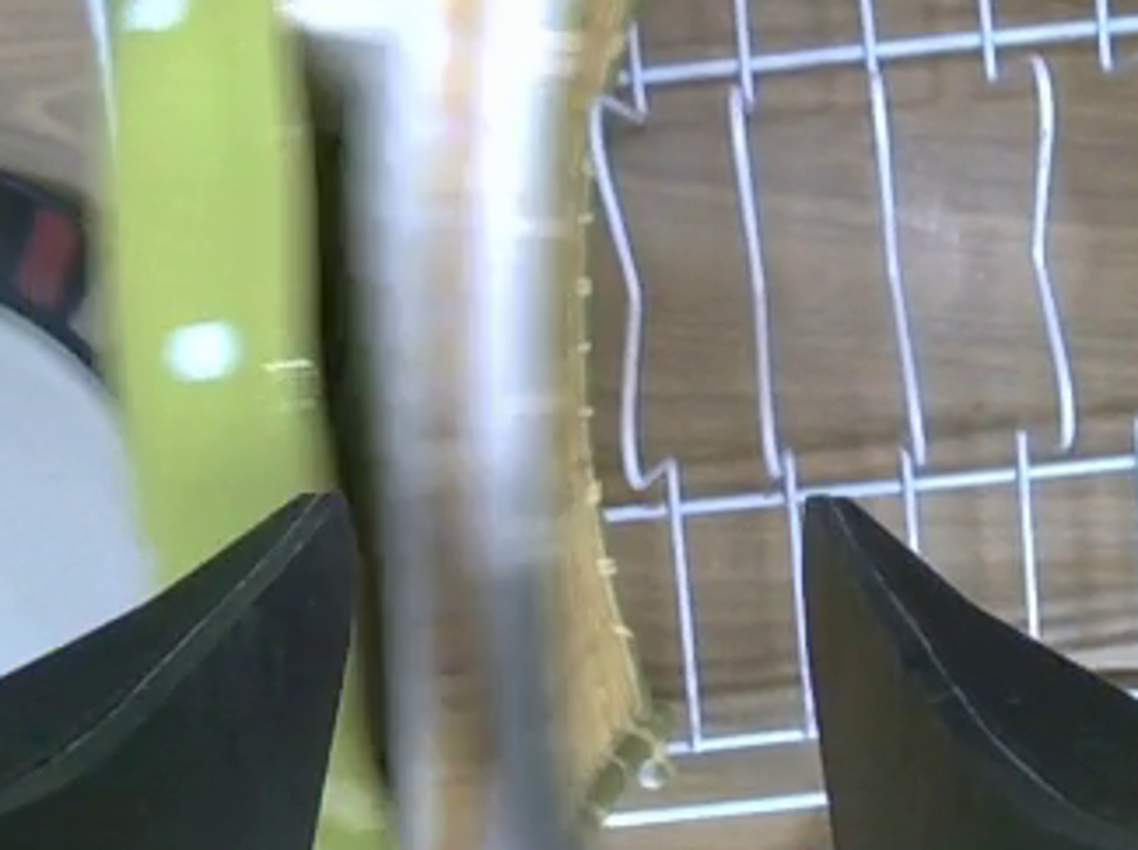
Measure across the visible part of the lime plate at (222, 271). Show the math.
True span: about 2.7 cm
Opposite edges: (105, 171), (312, 180)
Span in the image = sqrt((312 - 105)^2 + (180 - 171)^2) = 207 px
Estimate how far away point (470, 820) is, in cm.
17.4
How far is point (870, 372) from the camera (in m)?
0.369
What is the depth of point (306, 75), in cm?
16.8
